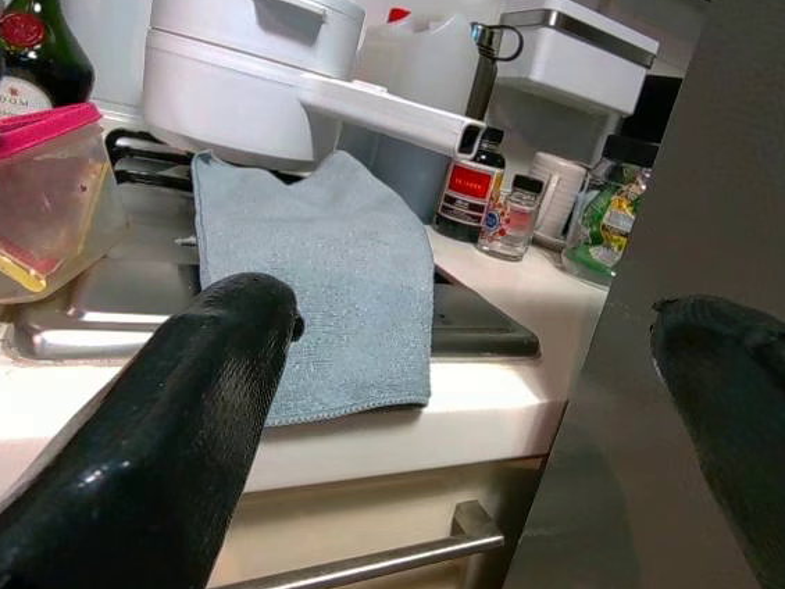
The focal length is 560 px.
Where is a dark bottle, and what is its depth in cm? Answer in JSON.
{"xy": [471, 181], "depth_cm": 65.4}
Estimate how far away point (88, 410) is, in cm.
6.1
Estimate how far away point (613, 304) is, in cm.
25.4
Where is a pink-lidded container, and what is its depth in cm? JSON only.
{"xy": [59, 217], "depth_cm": 25.4}
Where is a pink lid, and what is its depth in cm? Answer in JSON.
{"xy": [18, 134], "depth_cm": 23.2}
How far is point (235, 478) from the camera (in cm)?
7.6
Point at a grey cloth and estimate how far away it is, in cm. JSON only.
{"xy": [332, 234], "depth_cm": 32.3}
